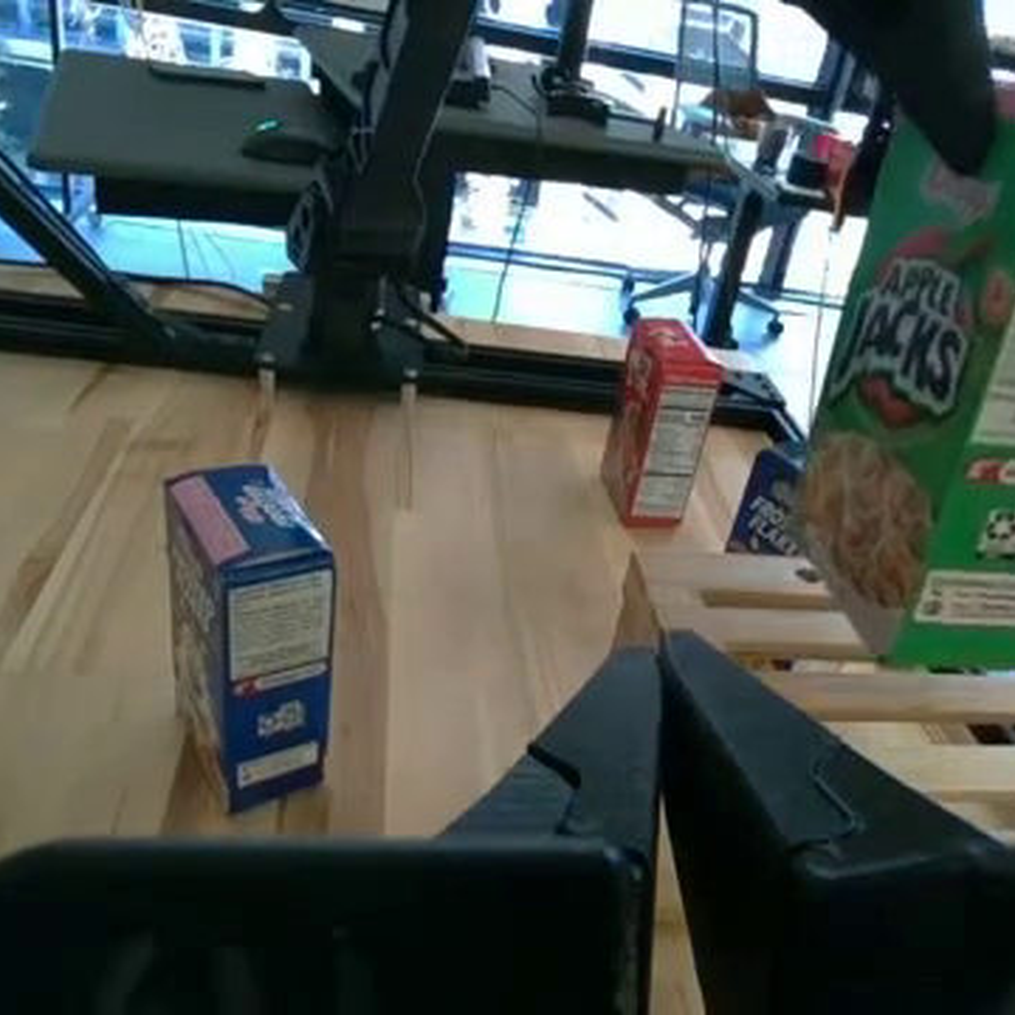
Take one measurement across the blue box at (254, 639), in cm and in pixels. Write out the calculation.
Real span ≈ 13.8 cm
Opposite edges: (246, 465), (262, 800)
Span in the image = sqrt((262 - 246)^2 + (800 - 465)^2) = 335 px
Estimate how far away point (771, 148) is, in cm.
268.5
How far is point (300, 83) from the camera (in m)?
1.32
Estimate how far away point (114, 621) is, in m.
0.45
